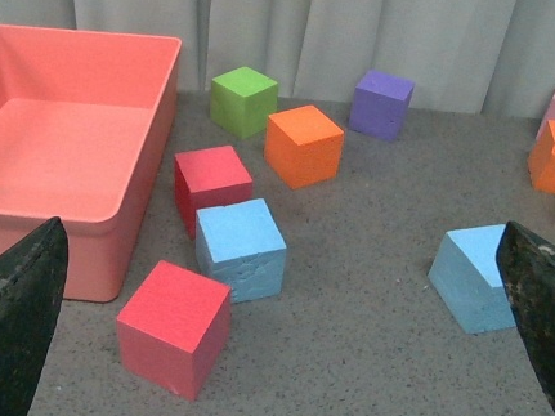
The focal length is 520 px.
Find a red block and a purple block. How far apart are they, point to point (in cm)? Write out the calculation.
Red block: pixel (175, 320), depth ≈ 34.1 cm
Purple block: pixel (381, 98), depth ≈ 62.4 cm
Gap in the image plane ≈ 27.9 cm
Depth gap = 62.4 - 34.1 = 28.3 cm
Total distance = √(gap in the image plane² + depth gap²) = √(27.9² + 28.3²) = 39.7 cm
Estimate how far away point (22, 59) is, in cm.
64.7
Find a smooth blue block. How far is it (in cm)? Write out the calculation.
Pixel: (238, 242)
Opposite edges: (232, 204), (249, 299)
Apparent span = √((249 - 232)² + (299 - 204)²) = 97 px
True span ≈ 8.0 cm
Distance from the camera = focal length · true span / apparent span = 520 · 8.0 / 97 = 42.9 cm
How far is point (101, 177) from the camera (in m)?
0.554
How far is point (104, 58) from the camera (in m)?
0.638
